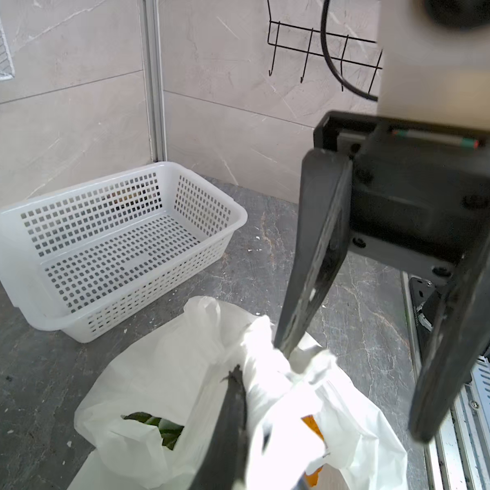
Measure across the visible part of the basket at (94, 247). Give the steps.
Physical size ≈ 34.7 cm
Edge pixels: (8, 294), (214, 186)
Apparent size = sqrt((214 - 8)^2 + (294 - 186)^2) = 233 px
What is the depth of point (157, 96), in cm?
74.5
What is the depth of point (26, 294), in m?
0.33
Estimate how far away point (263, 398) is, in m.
0.08
